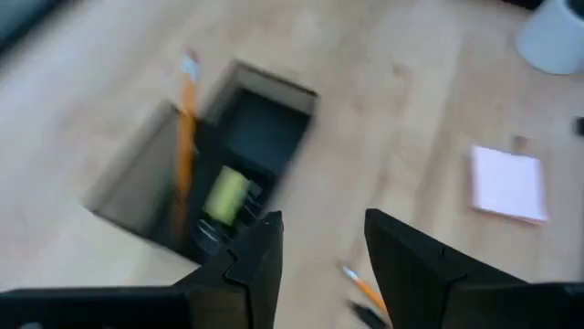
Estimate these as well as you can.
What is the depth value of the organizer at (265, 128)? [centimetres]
35.1 centimetres
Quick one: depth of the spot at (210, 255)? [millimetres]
290 millimetres
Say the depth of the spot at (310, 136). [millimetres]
353 millimetres
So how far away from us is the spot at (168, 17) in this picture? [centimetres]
41.4 centimetres
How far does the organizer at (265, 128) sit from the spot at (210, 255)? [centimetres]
15.4 centimetres
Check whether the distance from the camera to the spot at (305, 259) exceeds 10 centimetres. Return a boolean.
True
